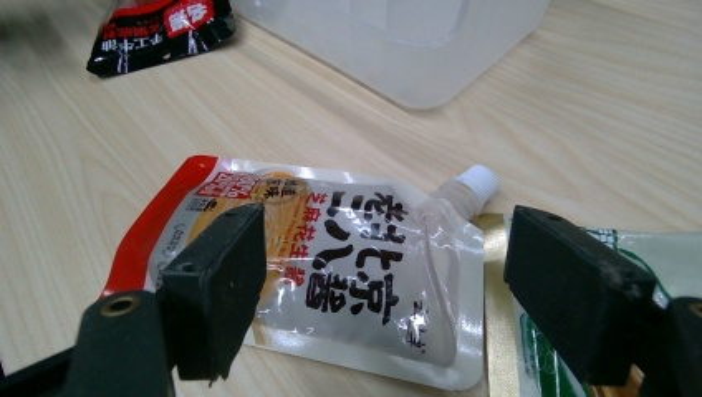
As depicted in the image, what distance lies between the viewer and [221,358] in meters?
0.068

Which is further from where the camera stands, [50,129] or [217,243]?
[50,129]

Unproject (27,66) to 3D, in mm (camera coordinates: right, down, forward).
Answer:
(-269, -109, 297)

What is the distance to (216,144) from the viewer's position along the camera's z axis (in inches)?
8.60

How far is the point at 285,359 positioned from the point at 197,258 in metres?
0.093

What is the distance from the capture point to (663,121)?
0.192 metres

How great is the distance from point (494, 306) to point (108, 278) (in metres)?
0.167

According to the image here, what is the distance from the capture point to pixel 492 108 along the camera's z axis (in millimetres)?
211

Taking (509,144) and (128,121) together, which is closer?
(509,144)

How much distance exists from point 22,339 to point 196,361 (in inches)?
6.15

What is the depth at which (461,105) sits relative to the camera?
8.50 inches

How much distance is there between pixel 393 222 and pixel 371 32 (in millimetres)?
99

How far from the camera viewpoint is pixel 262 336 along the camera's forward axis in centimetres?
14.7

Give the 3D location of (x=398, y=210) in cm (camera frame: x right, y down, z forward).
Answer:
(2.1, 0.6, 15.9)

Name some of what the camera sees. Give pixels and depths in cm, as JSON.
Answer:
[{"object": "spouted sauce pouch", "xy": [331, 273], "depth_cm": 14.5}]

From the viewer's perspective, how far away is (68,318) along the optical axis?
0.164 metres

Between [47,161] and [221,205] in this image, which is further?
[47,161]

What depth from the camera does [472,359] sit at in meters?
0.133
